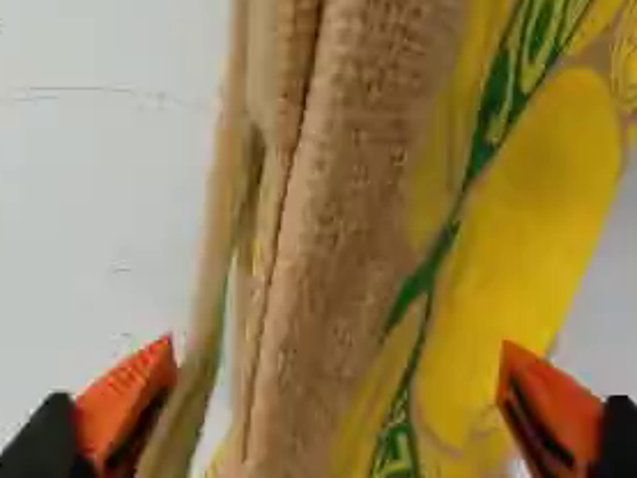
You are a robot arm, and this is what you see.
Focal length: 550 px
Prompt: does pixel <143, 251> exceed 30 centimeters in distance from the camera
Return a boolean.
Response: true

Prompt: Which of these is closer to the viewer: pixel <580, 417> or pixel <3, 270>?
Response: Going with pixel <580, 417>.

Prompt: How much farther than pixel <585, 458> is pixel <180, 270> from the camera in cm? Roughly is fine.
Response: 27 centimeters behind.

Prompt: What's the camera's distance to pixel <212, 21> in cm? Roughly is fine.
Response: Maybe 34 centimeters.

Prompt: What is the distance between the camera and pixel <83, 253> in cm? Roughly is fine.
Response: That's 41 centimeters.

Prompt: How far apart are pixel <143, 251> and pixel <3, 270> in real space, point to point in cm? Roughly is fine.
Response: About 12 centimeters, straight-line.

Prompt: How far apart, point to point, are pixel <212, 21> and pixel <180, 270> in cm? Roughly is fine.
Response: The distance is about 17 centimeters.

